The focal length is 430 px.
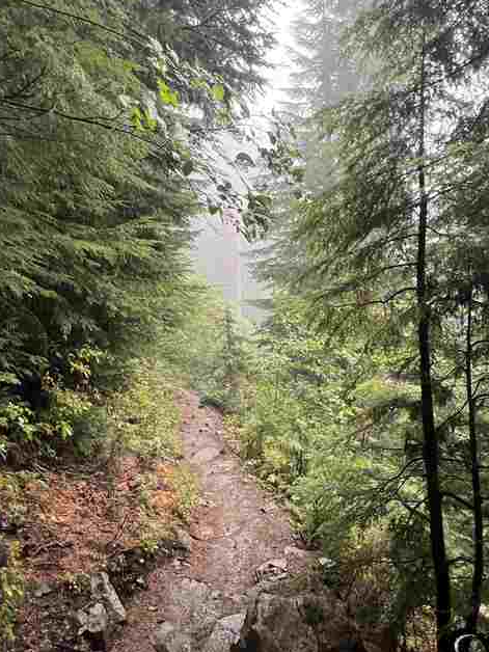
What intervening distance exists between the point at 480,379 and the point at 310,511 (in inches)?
160

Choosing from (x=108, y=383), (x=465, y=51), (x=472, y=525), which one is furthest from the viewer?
(x=108, y=383)

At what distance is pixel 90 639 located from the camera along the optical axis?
410 centimetres

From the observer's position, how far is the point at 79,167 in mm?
4474

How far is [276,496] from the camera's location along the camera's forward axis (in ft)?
25.4

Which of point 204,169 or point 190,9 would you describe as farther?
point 190,9

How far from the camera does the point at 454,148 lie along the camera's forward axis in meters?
2.57

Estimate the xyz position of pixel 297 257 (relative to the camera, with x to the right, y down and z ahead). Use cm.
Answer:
(173, -221, 1359)

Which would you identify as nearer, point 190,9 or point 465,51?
point 465,51

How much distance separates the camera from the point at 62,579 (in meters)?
4.46

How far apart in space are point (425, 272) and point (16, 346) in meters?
4.83

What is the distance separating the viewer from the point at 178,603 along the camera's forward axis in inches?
198

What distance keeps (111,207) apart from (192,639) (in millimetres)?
5256

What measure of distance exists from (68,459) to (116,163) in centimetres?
425

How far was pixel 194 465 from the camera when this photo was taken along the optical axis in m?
8.52

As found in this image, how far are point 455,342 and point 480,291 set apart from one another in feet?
1.76

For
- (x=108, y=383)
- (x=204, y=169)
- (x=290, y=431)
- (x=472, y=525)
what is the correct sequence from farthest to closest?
(x=290, y=431)
(x=108, y=383)
(x=472, y=525)
(x=204, y=169)

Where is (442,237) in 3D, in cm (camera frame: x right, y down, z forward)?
(173, -78, 362)

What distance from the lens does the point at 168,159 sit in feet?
8.95

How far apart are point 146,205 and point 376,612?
6703 millimetres

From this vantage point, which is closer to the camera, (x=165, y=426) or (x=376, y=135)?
(x=376, y=135)

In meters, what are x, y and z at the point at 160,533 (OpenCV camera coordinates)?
(-1.06, 2.64, 5.64)

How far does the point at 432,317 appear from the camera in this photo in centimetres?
351
